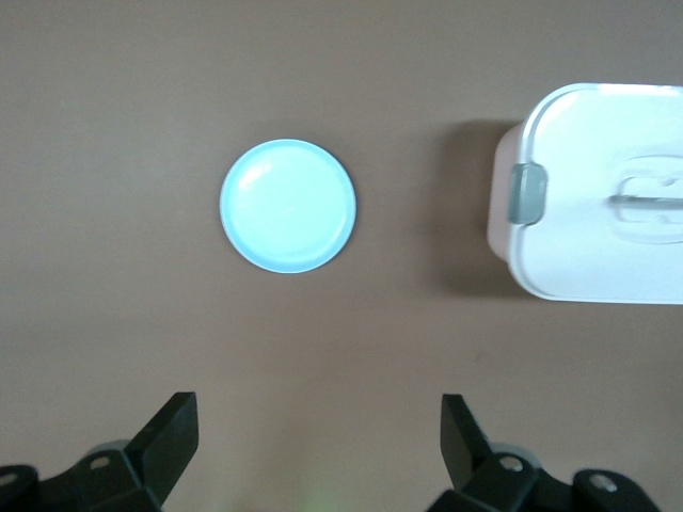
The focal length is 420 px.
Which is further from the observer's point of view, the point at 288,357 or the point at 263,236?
the point at 288,357

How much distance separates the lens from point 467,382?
2.142 ft

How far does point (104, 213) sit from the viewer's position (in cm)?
58.5

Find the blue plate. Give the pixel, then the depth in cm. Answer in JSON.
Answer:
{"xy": [288, 205], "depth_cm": 58.5}

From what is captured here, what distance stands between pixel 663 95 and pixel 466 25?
10.11 inches

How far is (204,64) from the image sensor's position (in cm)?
55.5

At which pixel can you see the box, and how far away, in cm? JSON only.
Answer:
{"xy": [586, 192], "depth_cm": 45.0}

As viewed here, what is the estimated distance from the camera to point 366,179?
59.0cm

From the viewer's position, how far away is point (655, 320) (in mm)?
645

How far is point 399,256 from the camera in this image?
0.612 metres

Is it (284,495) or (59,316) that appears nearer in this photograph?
(59,316)

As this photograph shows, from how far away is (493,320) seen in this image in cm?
63.6

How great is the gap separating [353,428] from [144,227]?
0.442 m

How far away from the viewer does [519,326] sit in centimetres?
63.9

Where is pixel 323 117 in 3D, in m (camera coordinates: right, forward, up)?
(-0.029, 0.573, 0.198)

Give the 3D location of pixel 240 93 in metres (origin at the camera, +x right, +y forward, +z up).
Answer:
(-0.143, 0.563, 0.229)

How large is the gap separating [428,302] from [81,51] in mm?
592

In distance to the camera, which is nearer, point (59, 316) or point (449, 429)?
point (449, 429)

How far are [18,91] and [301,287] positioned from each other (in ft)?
1.523
